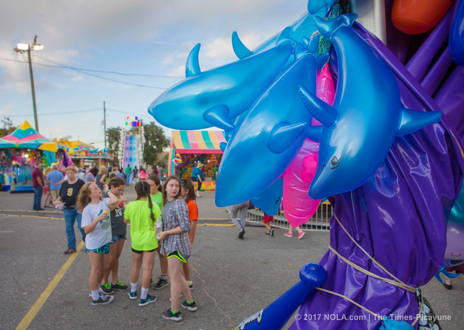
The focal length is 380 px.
(1) Guess how far the girl in neon green shirt at (142, 240) is from the lens. Round it.
Solution: 446 cm
(2) Measure the straight-line distance from the girl in white t-shirt at (96, 234) to the child walking at (175, 246). Round it.
Solution: 101 cm
(3) I want the one farther from the camera, the child walking at (175, 246) or the spot at (182, 97).
Solution: the child walking at (175, 246)
(4) the girl in white t-shirt at (96, 234) vs the spot at (239, 178), which is further away
Solution: the girl in white t-shirt at (96, 234)
(5) What distance is the spot at (405, 269) from the camera at? Round it.
Solution: 228 cm
(6) Let me know the depth of the spot at (381, 186). Round it.
Solution: 224 cm
(7) Quick check: how far is the girl in neon green shirt at (142, 240) from the spot at (405, 269)? Round it.
Solution: 303 cm
(8) Estimate the distance that separates the spot at (381, 186) and the spot at (239, 178). Round it.
Solution: 85 cm
